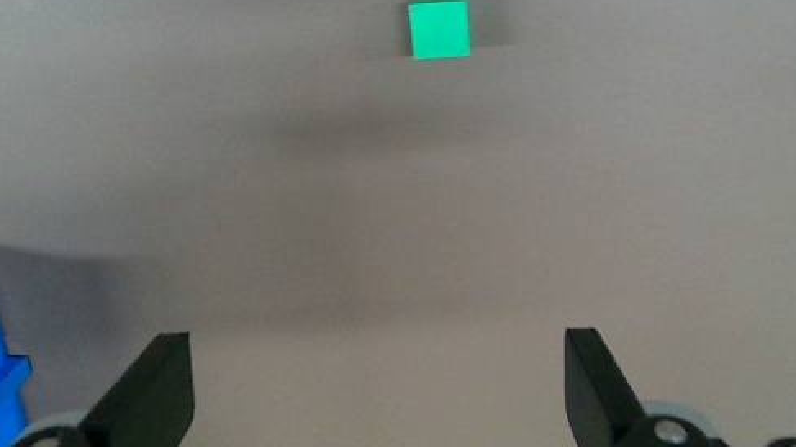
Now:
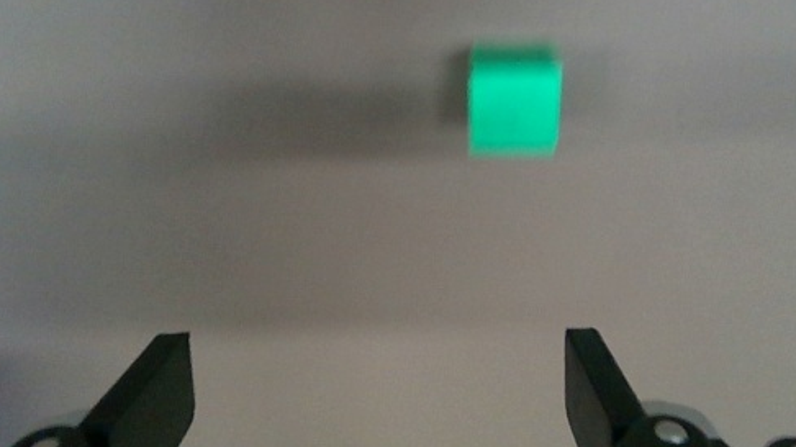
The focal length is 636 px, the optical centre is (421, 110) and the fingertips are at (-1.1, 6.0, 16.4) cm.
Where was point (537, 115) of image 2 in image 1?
[454, 25]
